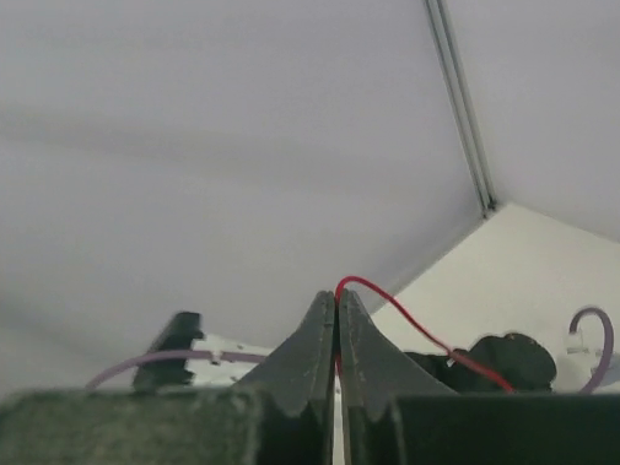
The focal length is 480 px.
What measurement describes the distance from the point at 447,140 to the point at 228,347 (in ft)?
2.378

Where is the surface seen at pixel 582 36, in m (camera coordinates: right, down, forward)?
(0.389, -0.281, 0.658)

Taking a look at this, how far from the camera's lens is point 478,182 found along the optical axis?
1.064 meters

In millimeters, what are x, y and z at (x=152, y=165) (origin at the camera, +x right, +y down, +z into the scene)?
(-237, -102, 745)

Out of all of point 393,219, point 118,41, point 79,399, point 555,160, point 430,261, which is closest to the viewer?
point 79,399

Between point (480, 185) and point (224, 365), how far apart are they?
0.827 metres

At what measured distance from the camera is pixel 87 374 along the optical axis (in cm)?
82.3

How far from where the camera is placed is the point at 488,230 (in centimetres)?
100.7

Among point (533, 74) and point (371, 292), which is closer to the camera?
point (533, 74)

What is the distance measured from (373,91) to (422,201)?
277 millimetres

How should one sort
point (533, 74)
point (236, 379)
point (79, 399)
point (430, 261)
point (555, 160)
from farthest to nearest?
1. point (430, 261)
2. point (555, 160)
3. point (533, 74)
4. point (236, 379)
5. point (79, 399)

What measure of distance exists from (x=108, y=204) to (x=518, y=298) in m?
0.704

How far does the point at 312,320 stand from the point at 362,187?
2.744 ft

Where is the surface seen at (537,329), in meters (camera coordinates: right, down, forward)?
(0.381, 0.163, 0.774)

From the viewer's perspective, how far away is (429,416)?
0.032 meters

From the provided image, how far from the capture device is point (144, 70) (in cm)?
69.2

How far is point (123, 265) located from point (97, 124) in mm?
223

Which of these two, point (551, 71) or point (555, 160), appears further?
point (555, 160)

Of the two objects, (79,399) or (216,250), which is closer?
(79,399)

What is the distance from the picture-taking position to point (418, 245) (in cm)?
106.4

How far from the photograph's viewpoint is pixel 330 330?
0.105 m

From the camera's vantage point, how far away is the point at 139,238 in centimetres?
77.7

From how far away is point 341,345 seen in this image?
9.8 centimetres
